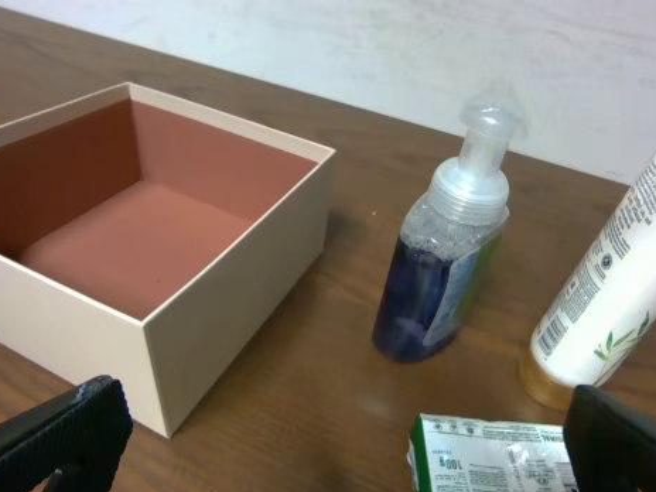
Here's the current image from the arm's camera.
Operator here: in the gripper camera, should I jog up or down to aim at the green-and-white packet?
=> Down.
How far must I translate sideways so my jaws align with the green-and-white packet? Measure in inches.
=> Right 2.9 inches.
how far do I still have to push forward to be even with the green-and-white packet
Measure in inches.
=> Approximately 3.6 inches.
